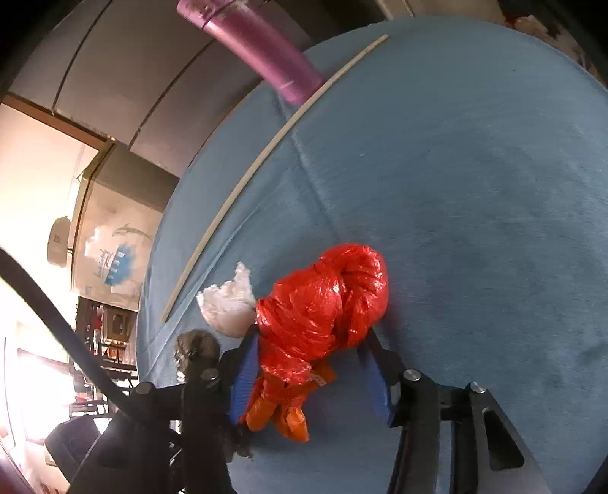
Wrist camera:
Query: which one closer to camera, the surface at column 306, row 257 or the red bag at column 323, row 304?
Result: the red bag at column 323, row 304
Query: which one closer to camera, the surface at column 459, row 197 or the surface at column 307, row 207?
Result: the surface at column 459, row 197
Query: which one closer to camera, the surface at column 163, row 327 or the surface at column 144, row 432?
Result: the surface at column 144, row 432
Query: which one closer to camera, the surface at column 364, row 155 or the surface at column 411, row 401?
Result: the surface at column 411, row 401
